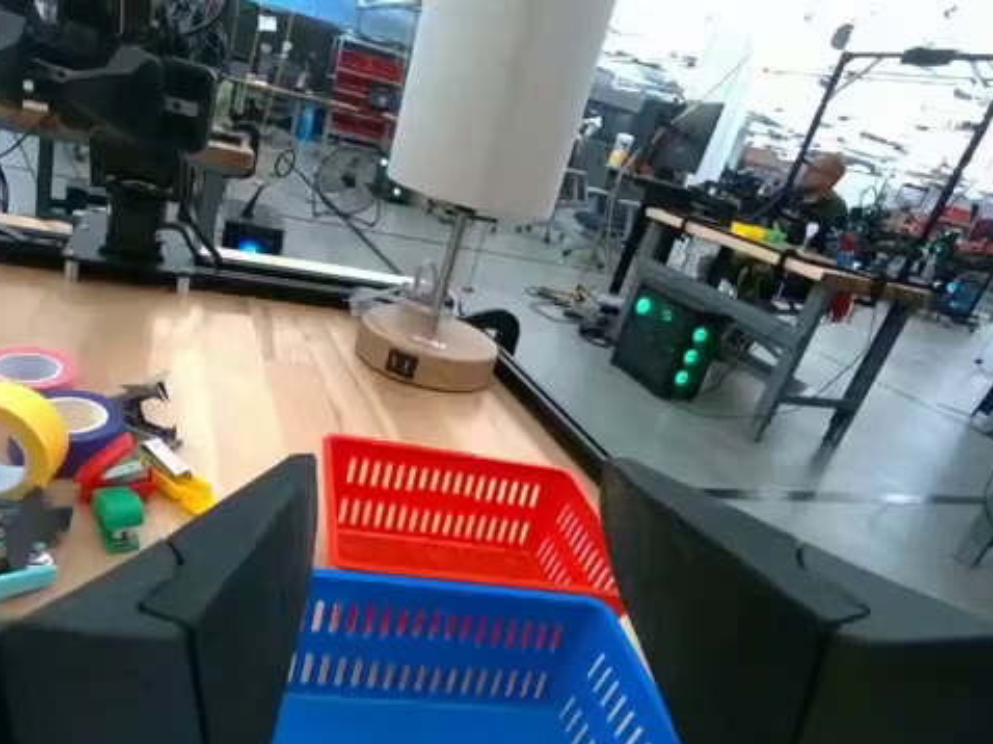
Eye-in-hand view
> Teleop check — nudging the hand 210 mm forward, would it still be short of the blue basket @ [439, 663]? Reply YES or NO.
NO
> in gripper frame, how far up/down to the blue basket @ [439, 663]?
down by 167 mm
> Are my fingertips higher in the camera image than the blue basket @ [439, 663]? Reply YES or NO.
YES
